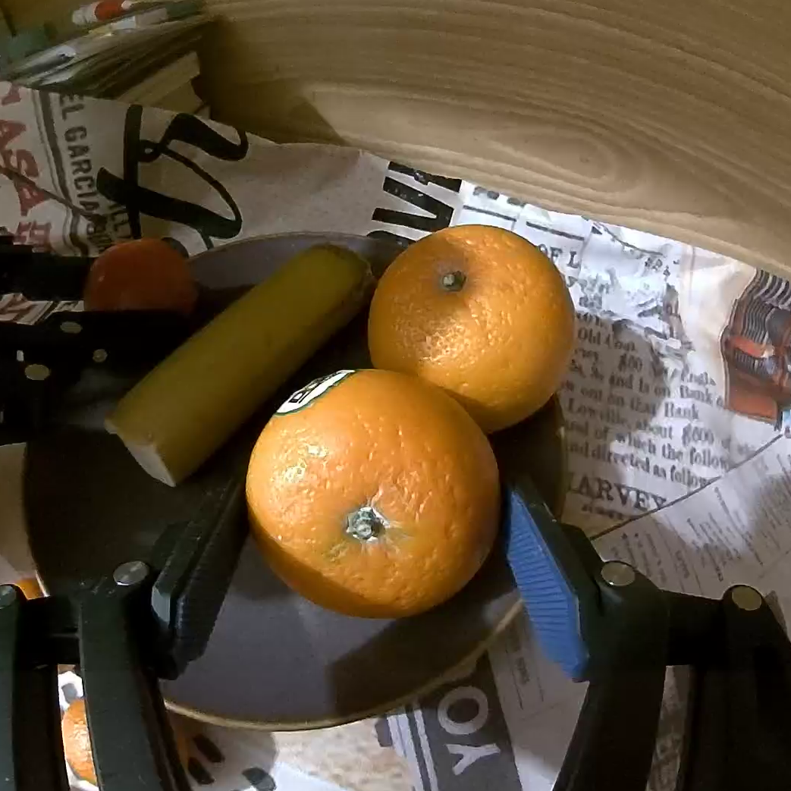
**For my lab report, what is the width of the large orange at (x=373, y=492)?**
2.3 inches

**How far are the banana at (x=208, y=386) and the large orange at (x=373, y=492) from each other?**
2.8 inches

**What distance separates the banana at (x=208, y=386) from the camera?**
5.5 inches

